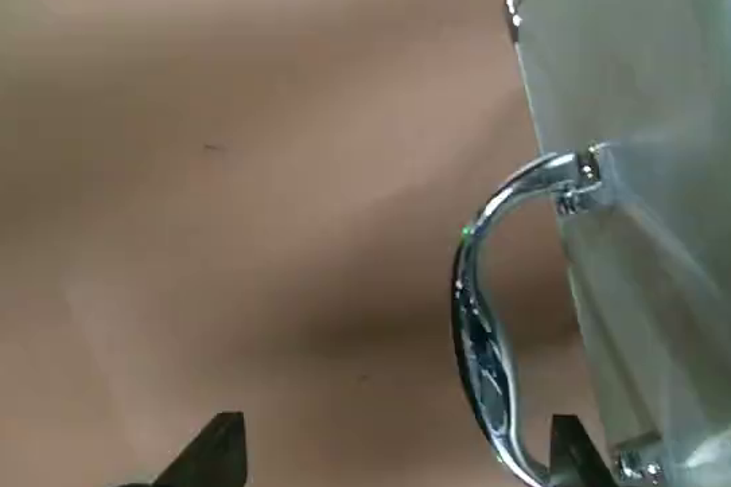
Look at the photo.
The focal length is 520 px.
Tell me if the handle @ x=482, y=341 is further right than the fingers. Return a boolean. True
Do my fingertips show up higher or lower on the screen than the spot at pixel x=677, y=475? Higher.
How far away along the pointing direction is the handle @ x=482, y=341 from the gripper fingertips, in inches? 0.7in.
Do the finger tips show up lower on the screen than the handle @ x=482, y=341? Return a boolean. True.
